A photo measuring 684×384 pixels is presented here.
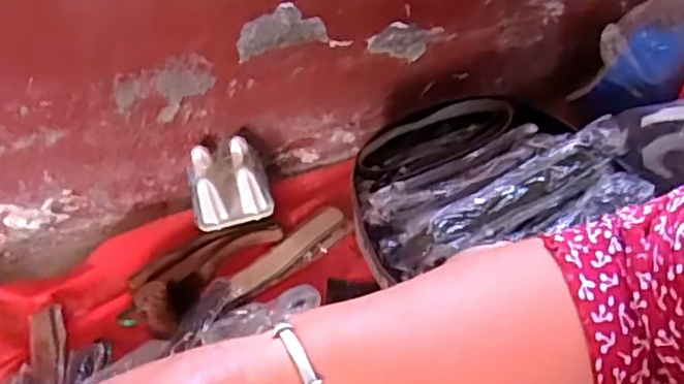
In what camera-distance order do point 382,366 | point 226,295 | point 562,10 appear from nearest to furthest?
point 382,366, point 226,295, point 562,10

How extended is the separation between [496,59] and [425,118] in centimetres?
23.6

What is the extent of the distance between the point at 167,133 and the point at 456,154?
0.461m

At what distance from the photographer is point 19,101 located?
948mm

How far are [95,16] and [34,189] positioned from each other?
0.332m

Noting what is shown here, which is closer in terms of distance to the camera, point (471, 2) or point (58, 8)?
point (58, 8)

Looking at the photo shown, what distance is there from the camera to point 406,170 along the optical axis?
90.6 centimetres

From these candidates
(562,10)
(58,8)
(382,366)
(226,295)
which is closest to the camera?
(382,366)

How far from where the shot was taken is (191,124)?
3.445 feet

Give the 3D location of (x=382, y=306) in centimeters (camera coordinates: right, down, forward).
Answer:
(2.0, 5.6, 31.8)

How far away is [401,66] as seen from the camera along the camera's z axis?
1.079 metres

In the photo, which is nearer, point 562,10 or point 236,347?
point 236,347

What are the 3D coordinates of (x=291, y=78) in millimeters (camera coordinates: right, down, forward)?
(-79, -179, 1035)

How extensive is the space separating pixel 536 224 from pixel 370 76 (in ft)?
1.301

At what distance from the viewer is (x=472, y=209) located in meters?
0.801

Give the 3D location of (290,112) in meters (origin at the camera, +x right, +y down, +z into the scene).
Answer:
(-0.084, -0.132, 1.075)

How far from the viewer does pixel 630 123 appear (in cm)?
95.6

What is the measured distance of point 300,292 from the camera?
3.177ft

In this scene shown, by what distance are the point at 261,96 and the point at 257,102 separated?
0.013 m

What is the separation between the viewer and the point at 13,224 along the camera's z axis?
109.6 cm

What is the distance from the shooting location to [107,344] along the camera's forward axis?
0.946 metres

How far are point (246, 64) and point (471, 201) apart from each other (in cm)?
41.6

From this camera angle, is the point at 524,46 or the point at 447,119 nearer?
the point at 447,119
